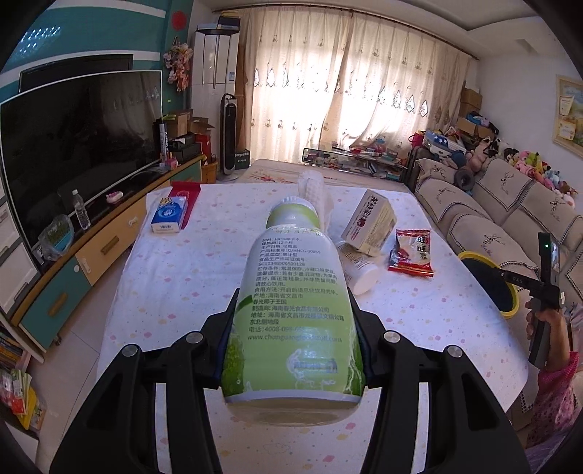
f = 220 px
So how far away from us is the surface at column 412, row 128 in this picture?

About 2.32m from the camera.

Judge whether the surface at column 377, row 366 lies more than 0.1m away from the camera. (yes/no)

no

Say the depth of the surface at column 210, row 347.

That's 0.07m.

Which has the larger distance to the camera, the surface at column 186, row 256 or the surface at column 312, row 85?

I'd go with the surface at column 312, row 85.

Where along the depth axis is the surface at column 421, row 155, counting from the camera?

Somewhere near 2.04m.

the depth at the surface at column 363, row 107?

About 2.32m.

